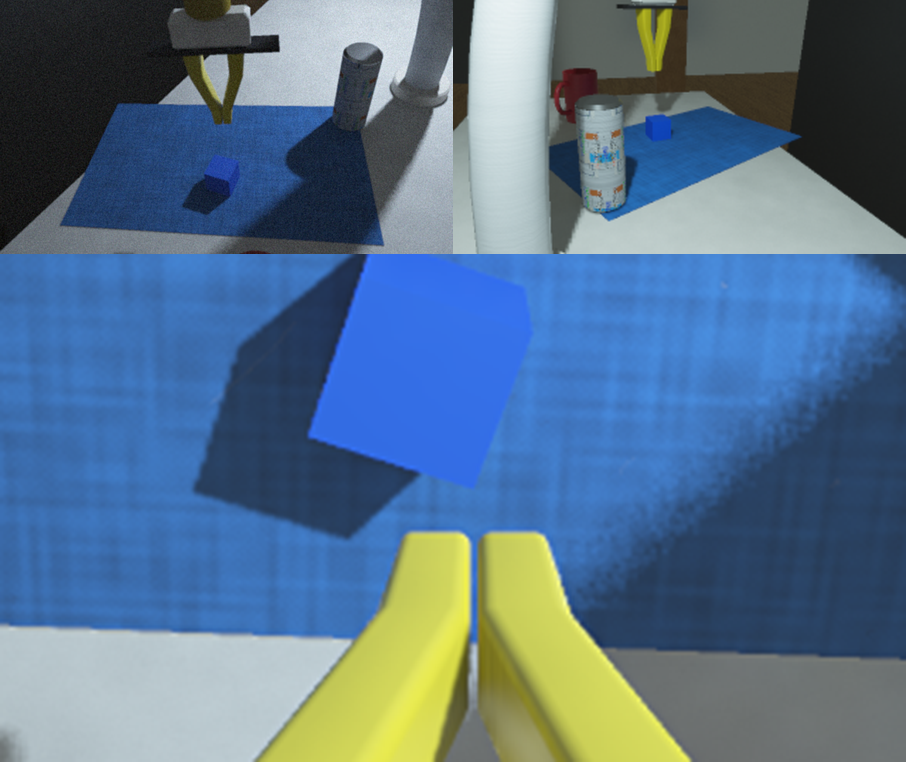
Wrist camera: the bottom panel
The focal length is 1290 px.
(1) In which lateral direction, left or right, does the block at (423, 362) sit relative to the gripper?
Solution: Going by the photo, left.
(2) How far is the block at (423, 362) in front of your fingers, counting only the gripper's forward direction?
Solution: Looks like 8.9cm.
